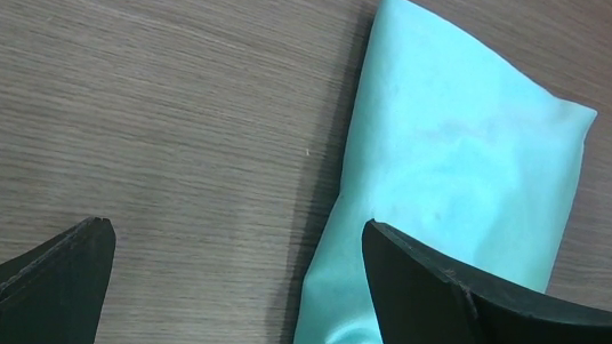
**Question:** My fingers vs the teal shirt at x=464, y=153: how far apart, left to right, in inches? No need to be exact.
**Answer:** 5 inches right

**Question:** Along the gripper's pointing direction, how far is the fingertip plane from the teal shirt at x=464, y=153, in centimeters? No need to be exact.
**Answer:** 10 centimeters

